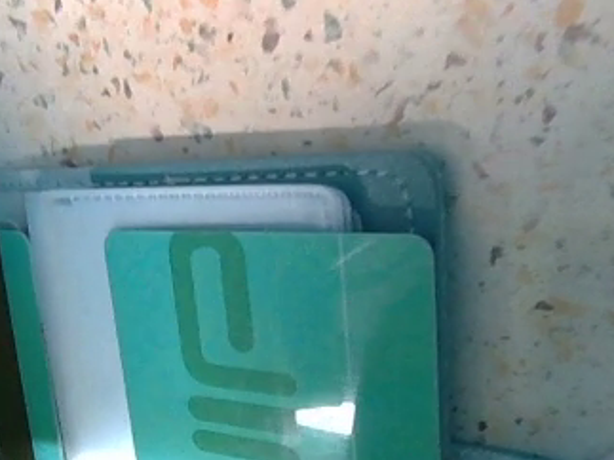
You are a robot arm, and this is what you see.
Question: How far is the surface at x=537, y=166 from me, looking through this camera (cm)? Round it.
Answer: I'd say 9cm.

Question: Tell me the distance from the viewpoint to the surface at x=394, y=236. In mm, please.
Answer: The depth is 96mm.

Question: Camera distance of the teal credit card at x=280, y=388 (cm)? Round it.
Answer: That's 11cm.

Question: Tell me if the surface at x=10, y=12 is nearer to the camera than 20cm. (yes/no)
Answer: Yes.

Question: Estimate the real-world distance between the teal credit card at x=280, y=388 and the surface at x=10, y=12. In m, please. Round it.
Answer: I get 0.08m.

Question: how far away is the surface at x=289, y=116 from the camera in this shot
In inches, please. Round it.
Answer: It's 4in away.

